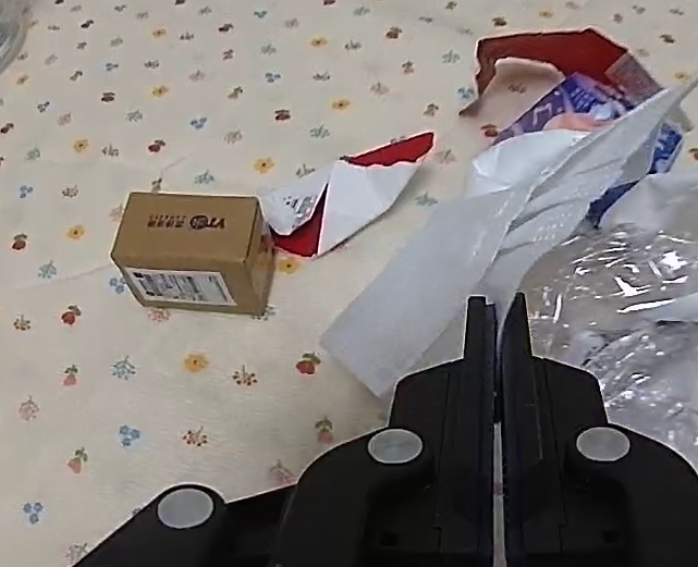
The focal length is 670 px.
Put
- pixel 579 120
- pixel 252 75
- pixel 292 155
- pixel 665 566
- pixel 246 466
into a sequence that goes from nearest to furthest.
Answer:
pixel 665 566
pixel 246 466
pixel 579 120
pixel 292 155
pixel 252 75

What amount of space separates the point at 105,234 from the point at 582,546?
21.9cm

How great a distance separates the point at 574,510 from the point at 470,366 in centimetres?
3.2

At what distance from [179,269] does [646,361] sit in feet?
0.453

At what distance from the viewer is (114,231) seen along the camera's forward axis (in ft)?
0.815

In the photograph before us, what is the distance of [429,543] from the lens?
0.074 m

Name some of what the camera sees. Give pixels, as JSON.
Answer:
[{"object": "mask", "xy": [447, 278]}]

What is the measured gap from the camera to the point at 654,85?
235 millimetres

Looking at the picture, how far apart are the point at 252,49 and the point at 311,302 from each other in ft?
0.492

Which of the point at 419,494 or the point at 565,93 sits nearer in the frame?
the point at 419,494

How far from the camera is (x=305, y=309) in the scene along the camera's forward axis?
0.222 metres

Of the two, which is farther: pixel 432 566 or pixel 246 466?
pixel 246 466

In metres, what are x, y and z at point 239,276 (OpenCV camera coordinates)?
(-0.034, -0.001, 0.203)

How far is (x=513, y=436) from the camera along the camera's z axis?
0.086 m

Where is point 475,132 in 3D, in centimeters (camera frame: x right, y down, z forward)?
(5.1, -6.1, 26.4)

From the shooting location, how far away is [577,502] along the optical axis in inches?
2.97

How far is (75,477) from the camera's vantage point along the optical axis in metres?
0.192

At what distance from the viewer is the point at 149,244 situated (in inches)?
8.01
